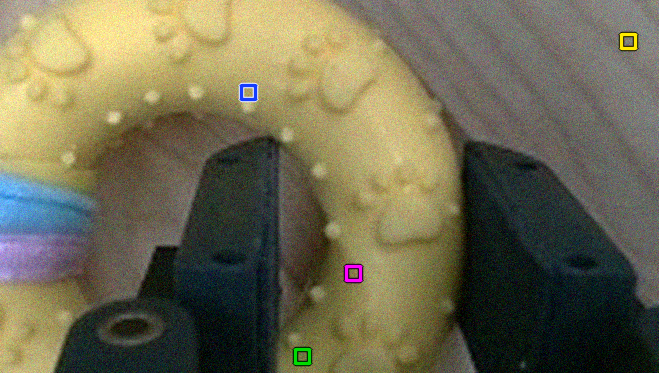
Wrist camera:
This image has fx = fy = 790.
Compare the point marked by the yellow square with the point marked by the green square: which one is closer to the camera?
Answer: The point marked by the green square.
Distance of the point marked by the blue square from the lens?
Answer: 93 millimeters.
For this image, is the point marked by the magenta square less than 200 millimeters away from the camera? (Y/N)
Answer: Y.
